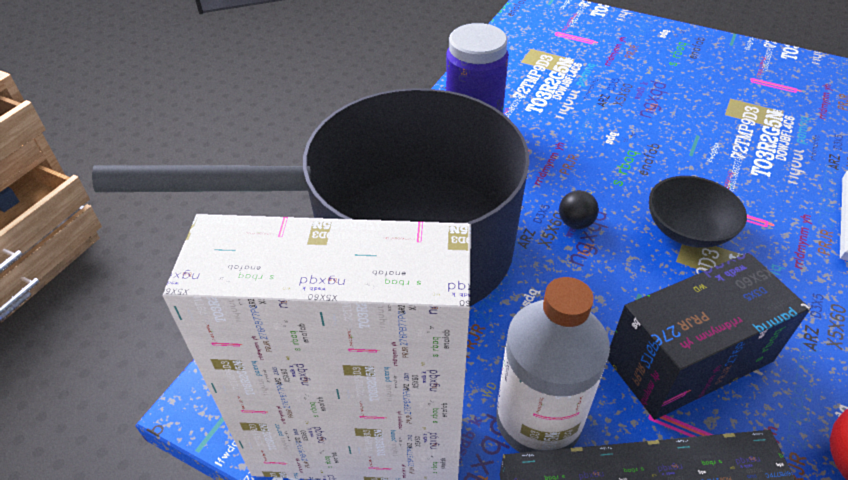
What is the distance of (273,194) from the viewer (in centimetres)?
160.1

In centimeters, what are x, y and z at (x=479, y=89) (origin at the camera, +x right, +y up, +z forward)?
(6.0, 16.3, 70.0)

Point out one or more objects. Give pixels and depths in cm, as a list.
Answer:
- box (703, 333): 48.6 cm
- pot (388, 171): 70.7 cm

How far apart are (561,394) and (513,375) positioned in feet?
0.115

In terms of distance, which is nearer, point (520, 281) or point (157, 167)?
point (157, 167)

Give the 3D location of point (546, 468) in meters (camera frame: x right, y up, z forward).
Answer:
(0.087, -0.162, 0.458)

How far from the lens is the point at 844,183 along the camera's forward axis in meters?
0.701

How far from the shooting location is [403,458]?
1.493 feet

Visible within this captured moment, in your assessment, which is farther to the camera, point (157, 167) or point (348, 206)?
point (348, 206)

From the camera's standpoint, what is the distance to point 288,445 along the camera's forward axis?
0.451m

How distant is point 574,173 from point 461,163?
0.439 ft

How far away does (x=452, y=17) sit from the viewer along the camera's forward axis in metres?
2.191

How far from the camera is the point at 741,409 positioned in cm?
52.8

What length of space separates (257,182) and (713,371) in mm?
398

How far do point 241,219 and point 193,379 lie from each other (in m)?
0.245

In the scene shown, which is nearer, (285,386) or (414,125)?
(285,386)

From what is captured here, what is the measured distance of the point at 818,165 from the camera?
73.2cm

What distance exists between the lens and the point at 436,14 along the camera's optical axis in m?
2.206
